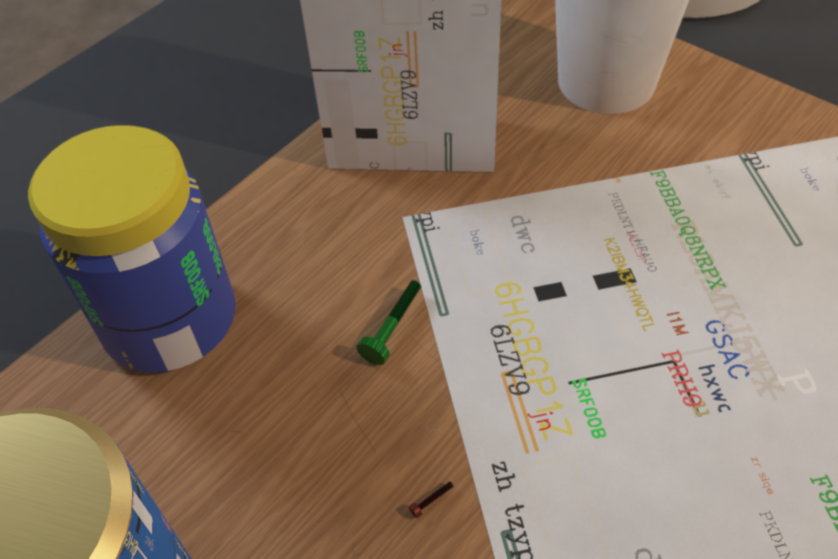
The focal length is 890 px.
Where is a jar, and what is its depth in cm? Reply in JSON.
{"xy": [134, 246], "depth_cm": 32.7}
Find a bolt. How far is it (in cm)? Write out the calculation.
Location: (376, 344)
Opposite edges: (366, 360), (418, 282)
Apparent size = √((418 - 366)² + (360 - 282)²) = 94 px
Actual size ≈ 4.4 cm
Distance from the camera = focal length × actual size / apparent size = 890 × 4.4 / 94 = 41.7 cm
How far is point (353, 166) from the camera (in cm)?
46.2
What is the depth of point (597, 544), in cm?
33.8
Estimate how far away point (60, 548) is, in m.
0.218
